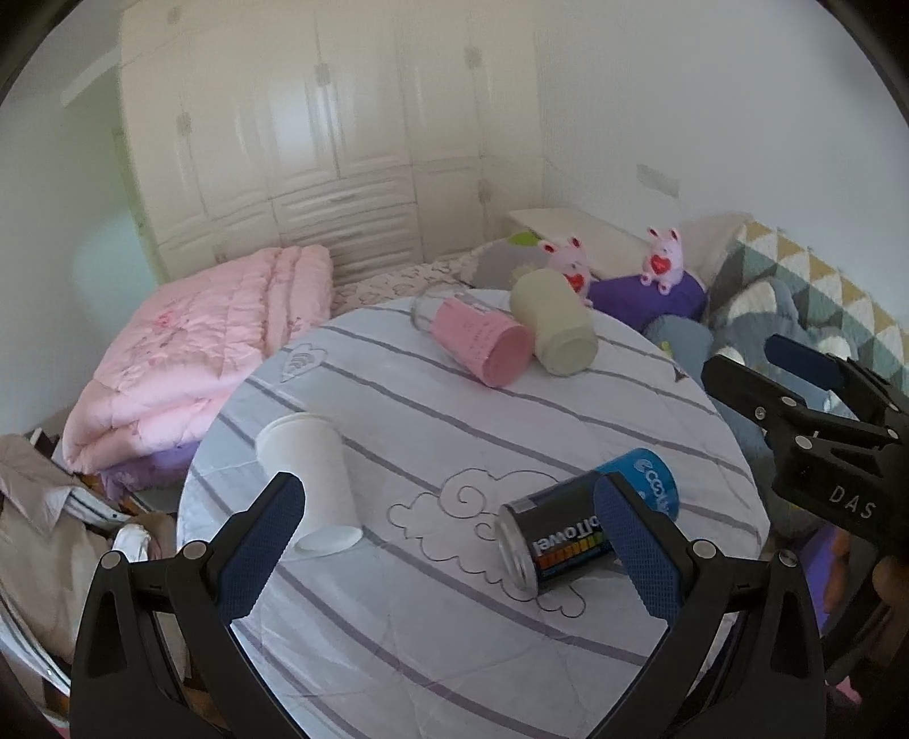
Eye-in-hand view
Suppose you stand behind the camera facing the same way. Which shoulder, right or left, is the white paper cup located at (304, 445) farther from? Format: JSON
=> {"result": "right"}
Suppose the white paper cup located at (304, 445) is dragged straight away from the pink cup located at (478, 335). Which way does it move in the camera's view, left or right? Format: JSON
=> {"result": "left"}
